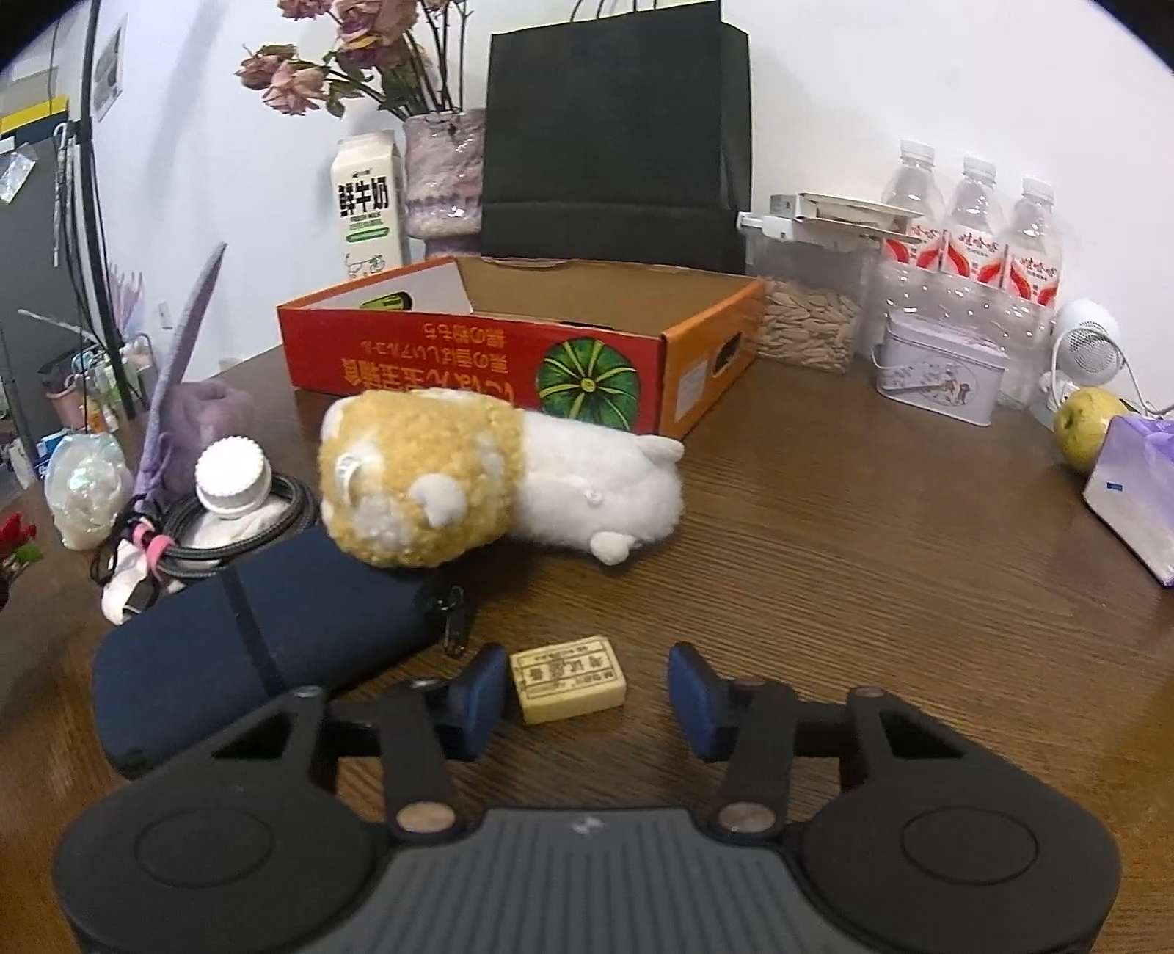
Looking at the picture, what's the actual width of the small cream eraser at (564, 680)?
Roughly 31 millimetres.
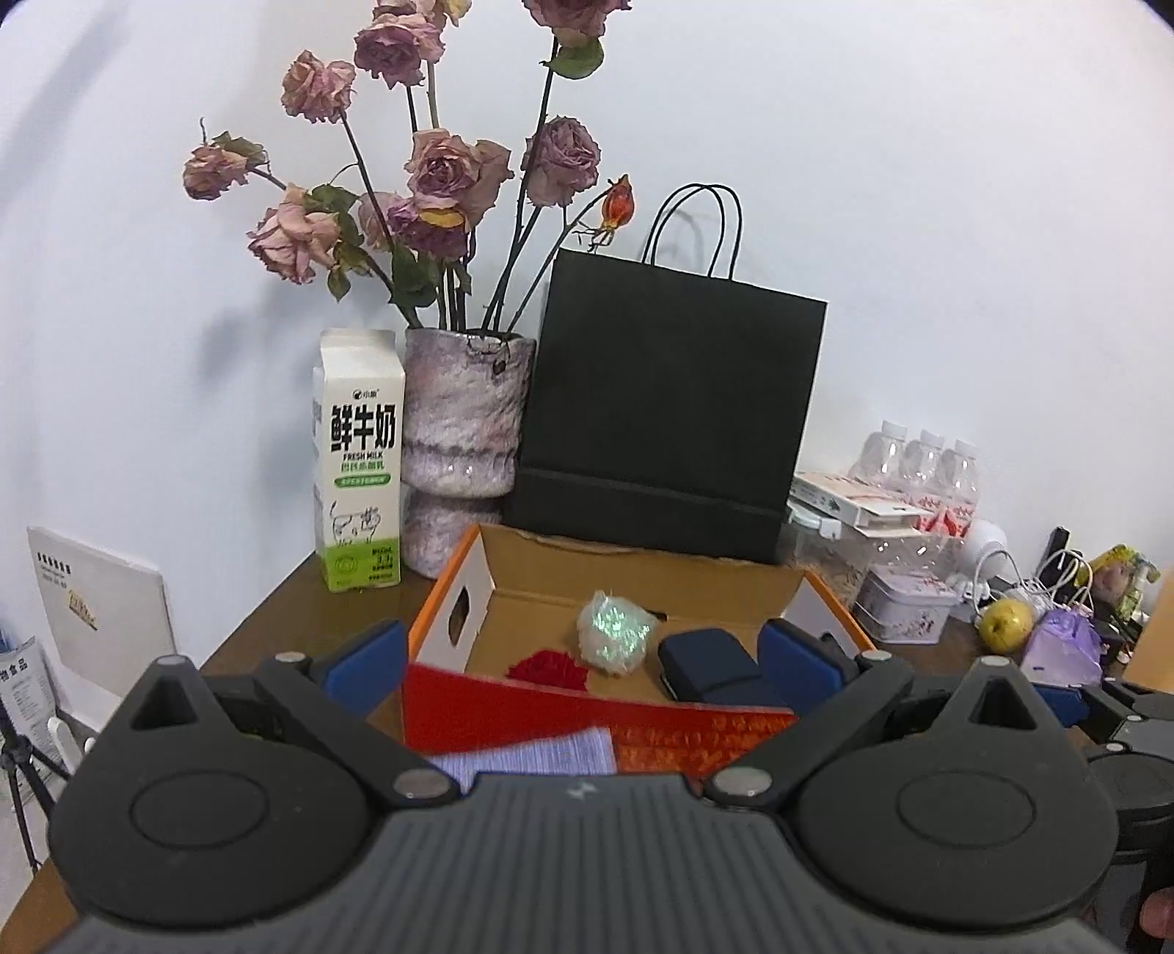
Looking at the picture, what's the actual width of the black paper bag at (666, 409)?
Roughly 246 millimetres.
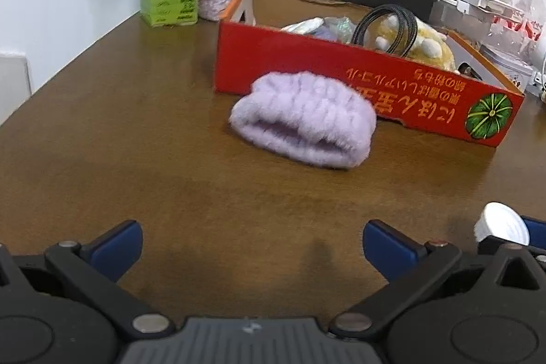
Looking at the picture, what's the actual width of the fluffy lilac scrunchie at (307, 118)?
Roughly 63 millimetres.
